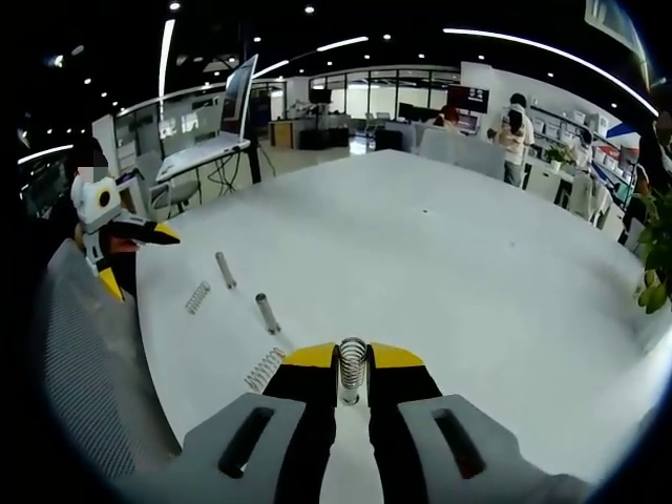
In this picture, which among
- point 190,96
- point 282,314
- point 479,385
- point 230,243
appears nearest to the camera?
point 479,385

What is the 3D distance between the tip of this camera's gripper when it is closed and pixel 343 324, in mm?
126

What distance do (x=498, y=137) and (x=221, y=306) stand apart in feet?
9.366

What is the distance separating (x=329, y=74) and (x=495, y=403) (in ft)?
21.610

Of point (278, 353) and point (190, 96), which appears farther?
point (190, 96)

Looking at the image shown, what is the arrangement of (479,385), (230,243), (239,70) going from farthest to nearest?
(239,70) > (230,243) > (479,385)

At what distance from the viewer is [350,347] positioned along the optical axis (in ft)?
0.380

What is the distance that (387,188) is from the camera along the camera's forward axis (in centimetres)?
61.4

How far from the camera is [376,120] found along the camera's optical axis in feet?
14.687

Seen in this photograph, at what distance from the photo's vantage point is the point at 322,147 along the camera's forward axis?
423.8 cm

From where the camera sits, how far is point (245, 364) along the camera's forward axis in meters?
0.198

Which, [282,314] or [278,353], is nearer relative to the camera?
[278,353]

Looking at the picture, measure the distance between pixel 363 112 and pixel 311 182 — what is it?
527.5 cm

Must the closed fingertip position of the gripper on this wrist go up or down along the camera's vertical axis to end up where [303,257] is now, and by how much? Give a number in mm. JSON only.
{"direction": "up", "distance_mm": 47}

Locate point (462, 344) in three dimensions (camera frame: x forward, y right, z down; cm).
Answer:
(21.5, 13.7, 11.2)

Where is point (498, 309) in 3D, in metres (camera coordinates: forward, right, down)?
(0.254, 0.219, 0.086)

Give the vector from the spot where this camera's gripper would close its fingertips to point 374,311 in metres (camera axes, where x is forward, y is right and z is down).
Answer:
(0.139, 0.033, 0.015)

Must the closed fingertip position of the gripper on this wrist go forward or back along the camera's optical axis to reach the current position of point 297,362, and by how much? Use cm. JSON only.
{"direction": "back", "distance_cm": 4.1}

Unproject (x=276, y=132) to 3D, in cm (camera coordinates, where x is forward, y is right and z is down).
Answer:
(425.0, -147.7, -252.9)

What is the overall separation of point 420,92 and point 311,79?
2979mm

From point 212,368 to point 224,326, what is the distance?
0.061 m

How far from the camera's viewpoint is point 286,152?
4.093 metres

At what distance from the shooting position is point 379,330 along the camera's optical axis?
241 mm

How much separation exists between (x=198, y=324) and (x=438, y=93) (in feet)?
17.984

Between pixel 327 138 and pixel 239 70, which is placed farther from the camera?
pixel 327 138

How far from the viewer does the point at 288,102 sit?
4856 millimetres

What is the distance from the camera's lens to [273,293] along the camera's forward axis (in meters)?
0.288
